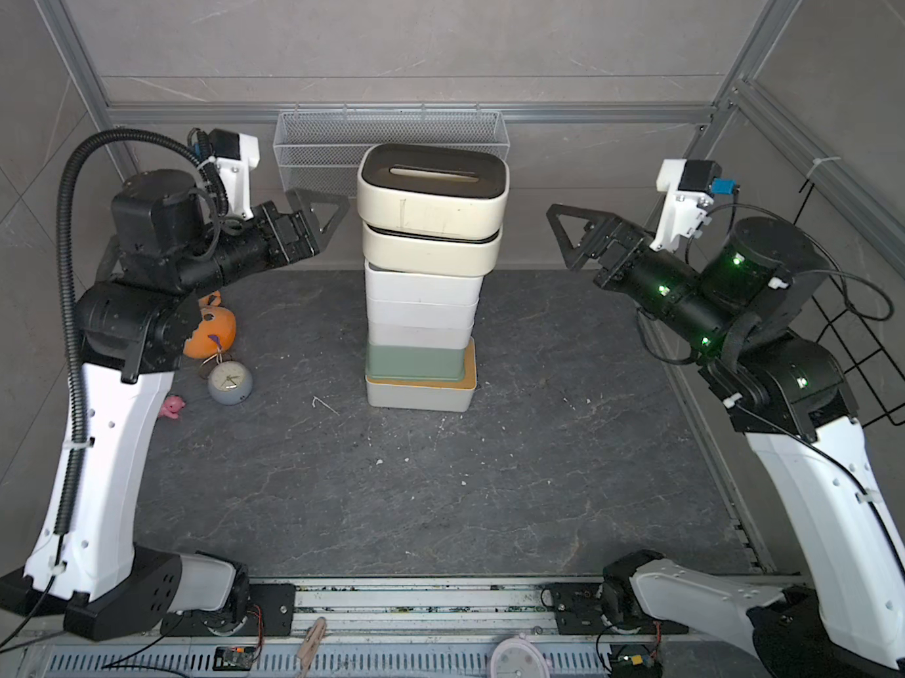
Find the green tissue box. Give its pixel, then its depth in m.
(383, 361), 0.885 m
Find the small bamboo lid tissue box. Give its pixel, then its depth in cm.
(398, 335), 82.7 cm
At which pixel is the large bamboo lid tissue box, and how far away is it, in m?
(431, 395), 0.961 m
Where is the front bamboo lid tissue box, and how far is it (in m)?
(384, 315), 0.781 m
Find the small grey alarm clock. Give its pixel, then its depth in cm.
(230, 381), 96.9 cm
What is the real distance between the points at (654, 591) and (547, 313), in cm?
64.2
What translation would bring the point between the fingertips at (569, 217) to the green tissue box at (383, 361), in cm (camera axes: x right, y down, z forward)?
-21.6, 20.3, 33.1
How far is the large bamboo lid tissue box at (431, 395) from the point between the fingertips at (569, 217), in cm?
50.8
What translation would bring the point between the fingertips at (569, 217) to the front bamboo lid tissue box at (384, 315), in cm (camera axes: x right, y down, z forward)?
-21.4, 11.6, 22.6
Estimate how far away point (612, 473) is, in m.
0.898
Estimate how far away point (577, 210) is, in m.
0.492
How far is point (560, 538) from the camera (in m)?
0.826
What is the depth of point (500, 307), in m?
1.155
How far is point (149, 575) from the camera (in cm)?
41.8
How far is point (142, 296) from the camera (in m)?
0.391
